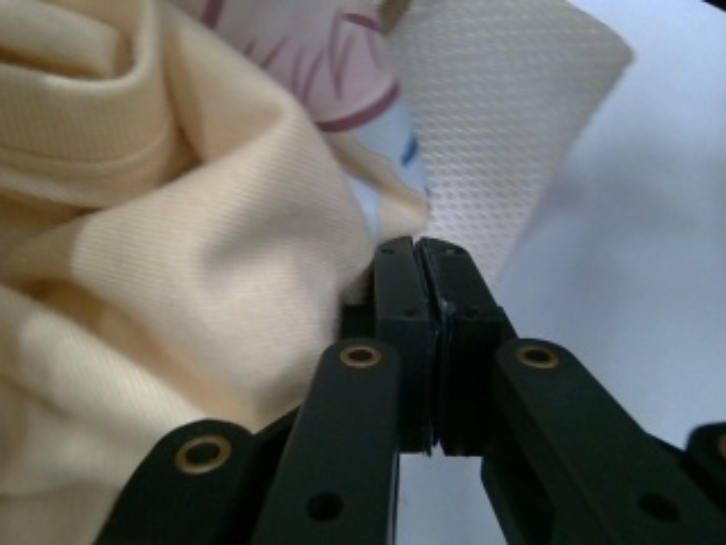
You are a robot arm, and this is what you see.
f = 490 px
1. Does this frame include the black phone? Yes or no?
No
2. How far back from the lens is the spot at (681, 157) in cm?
Around 19.6 cm
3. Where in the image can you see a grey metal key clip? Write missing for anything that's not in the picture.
missing
